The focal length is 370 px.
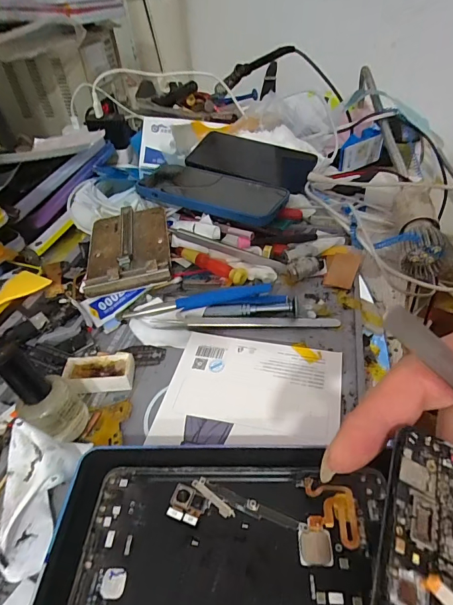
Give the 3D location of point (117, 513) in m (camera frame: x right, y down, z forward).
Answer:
(-0.060, 0.115, 0.202)

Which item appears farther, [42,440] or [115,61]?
[115,61]

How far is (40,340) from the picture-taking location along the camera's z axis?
1.003 ft

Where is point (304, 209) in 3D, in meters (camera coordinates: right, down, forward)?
(0.090, -0.108, 0.429)

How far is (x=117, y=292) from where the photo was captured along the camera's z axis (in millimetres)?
329

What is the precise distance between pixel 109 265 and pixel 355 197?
310 mm

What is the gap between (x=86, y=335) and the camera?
1.033 feet

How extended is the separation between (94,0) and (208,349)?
2.012 ft

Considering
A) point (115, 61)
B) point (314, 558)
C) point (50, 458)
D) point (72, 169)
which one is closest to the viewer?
point (314, 558)

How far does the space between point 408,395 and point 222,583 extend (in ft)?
0.407

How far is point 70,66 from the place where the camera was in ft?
1.806

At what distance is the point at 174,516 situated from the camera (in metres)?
0.195

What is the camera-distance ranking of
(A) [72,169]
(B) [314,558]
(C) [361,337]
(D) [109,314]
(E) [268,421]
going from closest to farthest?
(B) [314,558], (E) [268,421], (C) [361,337], (D) [109,314], (A) [72,169]

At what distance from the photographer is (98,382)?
26.5 centimetres

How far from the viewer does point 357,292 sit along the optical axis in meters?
0.331

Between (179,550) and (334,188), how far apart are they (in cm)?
40.2

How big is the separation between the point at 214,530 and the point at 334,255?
0.880ft

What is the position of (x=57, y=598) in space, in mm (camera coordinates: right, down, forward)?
(-79, 138, 173)

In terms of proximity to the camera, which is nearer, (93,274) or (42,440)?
(42,440)

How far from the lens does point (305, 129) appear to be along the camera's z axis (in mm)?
484

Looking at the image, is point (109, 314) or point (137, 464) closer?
point (137, 464)

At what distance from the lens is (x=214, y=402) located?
25.4cm

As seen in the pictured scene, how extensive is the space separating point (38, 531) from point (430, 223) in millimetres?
380
